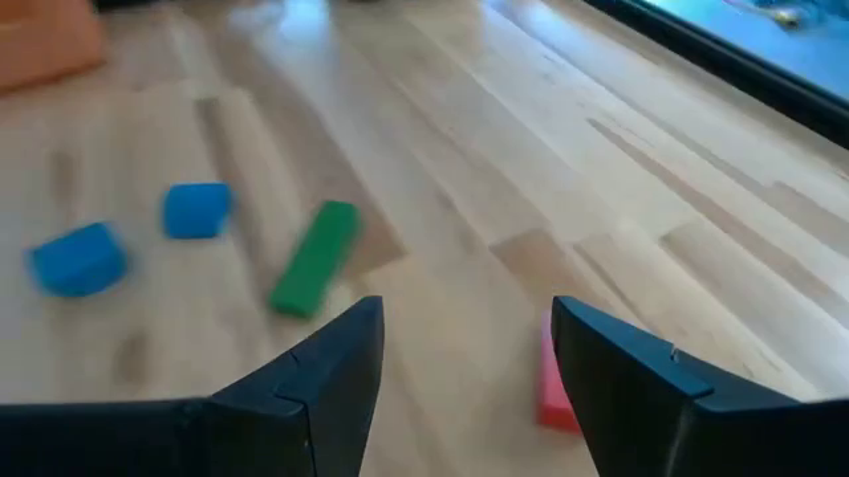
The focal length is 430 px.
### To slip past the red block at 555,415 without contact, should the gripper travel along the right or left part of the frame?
left

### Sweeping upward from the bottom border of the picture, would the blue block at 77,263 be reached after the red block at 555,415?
yes

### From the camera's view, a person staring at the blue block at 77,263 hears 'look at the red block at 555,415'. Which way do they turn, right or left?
right

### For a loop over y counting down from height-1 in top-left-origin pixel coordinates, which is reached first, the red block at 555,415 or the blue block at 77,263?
the red block

